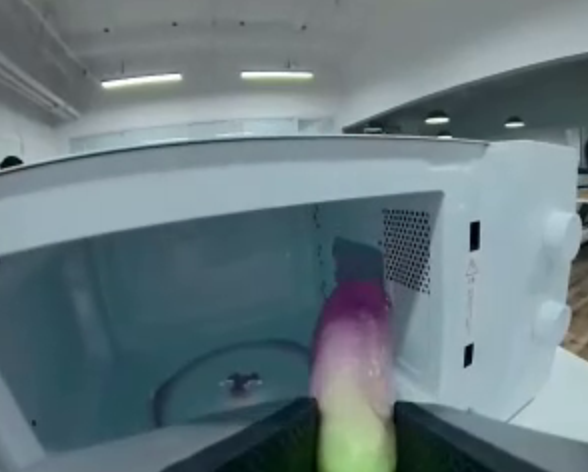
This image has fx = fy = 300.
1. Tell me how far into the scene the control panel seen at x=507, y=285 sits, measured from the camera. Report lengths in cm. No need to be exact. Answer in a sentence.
From the lens, the control panel seen at x=507, y=285 is about 20 cm away.
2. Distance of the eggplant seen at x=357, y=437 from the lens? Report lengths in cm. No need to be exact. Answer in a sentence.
Relative to the camera, the eggplant seen at x=357, y=437 sits at a depth of 9 cm.
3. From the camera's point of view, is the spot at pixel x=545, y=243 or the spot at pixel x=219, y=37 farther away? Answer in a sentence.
Looking at the spot at pixel x=219, y=37 and the spot at pixel x=545, y=243, the one further back is the spot at pixel x=219, y=37.
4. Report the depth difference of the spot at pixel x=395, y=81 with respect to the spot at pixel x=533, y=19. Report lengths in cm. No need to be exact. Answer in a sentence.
Behind the spot at pixel x=533, y=19, at a greater camera distance, sits the spot at pixel x=395, y=81, by 224 cm.
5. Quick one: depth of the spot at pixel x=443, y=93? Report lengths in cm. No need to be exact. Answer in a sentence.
The photo places the spot at pixel x=443, y=93 at a depth of 373 cm.
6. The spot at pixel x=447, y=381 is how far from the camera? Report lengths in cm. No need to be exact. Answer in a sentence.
The camera sees the spot at pixel x=447, y=381 at a depth of 21 cm.
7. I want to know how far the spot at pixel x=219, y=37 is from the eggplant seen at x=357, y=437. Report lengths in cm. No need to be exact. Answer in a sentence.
The real-world distance between the spot at pixel x=219, y=37 and the eggplant seen at x=357, y=437 is approximately 602 cm.
